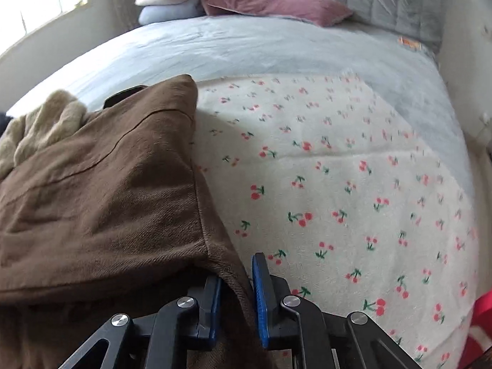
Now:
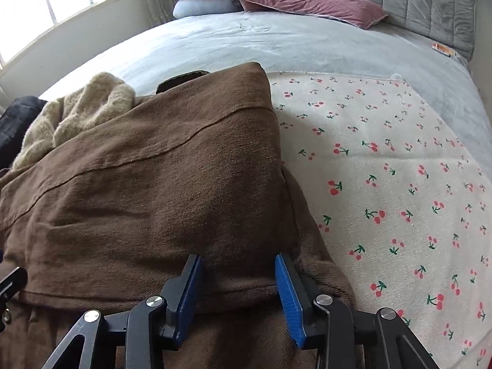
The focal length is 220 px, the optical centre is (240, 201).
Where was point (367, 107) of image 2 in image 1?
[307, 105]
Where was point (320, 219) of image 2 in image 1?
[238, 225]
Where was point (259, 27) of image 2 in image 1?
[216, 32]
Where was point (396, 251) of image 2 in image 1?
[323, 255]
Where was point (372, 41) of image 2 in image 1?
[329, 39]
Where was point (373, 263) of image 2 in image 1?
[295, 269]
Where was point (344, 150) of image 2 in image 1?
[271, 152]
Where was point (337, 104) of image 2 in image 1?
[274, 106]
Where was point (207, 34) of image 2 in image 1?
[165, 41]
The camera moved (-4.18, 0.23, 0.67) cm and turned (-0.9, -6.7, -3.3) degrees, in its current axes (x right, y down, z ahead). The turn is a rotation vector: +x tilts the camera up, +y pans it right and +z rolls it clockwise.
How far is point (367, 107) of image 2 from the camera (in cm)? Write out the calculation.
In image 1: (307, 105)
Lens distortion: too large to triangulate
Estimated depth ≈ 22.2 cm
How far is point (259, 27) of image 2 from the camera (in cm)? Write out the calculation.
In image 1: (216, 32)
Lens distortion: too large to triangulate
Estimated depth ≈ 51.3 cm
